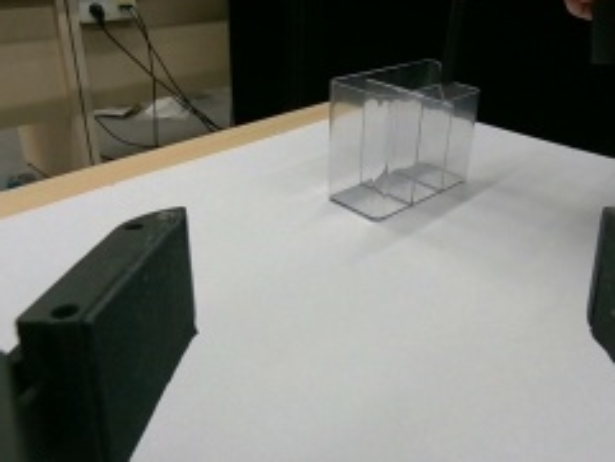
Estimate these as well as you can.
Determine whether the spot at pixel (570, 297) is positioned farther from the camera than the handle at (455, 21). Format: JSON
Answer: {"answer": false}
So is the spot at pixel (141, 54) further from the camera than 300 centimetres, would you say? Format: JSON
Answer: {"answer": false}
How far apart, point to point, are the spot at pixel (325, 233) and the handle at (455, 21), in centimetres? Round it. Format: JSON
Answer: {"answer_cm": 21}
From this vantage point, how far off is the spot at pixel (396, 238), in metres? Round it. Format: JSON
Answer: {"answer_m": 0.41}
